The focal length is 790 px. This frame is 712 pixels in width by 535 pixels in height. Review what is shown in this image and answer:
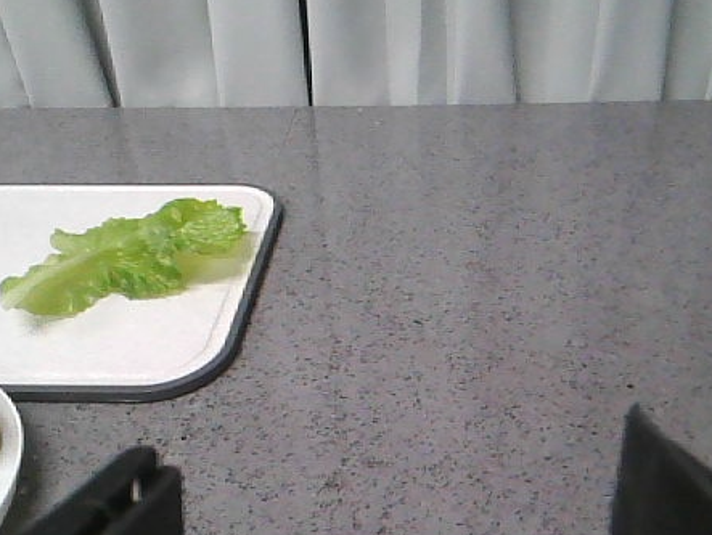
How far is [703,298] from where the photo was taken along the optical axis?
0.484 meters

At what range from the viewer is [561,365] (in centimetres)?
43.6

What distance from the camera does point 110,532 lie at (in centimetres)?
9.1

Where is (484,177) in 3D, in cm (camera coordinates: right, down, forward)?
(10.4, -7.3, 64.1)

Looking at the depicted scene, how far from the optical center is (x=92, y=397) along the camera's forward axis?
0.429 metres

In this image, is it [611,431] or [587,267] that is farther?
[587,267]

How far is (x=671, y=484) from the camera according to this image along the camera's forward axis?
9.4cm

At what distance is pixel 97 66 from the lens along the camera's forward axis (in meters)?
0.791

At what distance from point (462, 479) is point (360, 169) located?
0.347 meters

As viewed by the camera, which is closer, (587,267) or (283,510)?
(283,510)

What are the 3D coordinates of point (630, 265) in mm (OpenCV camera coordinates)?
(181, -1, 518)

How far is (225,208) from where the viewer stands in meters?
0.548

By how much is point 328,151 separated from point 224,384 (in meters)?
0.311

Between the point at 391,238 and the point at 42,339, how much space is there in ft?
0.776

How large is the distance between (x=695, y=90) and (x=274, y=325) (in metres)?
0.509

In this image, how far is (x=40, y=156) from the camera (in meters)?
0.707

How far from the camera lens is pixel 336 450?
391mm

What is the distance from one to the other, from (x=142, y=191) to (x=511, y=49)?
0.368 metres

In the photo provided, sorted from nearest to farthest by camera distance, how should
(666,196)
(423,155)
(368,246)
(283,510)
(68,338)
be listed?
1. (283,510)
2. (68,338)
3. (368,246)
4. (666,196)
5. (423,155)

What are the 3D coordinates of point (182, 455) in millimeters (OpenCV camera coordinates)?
(-86, 93, 393)

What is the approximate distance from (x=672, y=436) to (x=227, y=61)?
0.556 metres

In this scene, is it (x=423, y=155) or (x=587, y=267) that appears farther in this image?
(x=423, y=155)

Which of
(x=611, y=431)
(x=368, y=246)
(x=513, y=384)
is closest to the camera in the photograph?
(x=611, y=431)
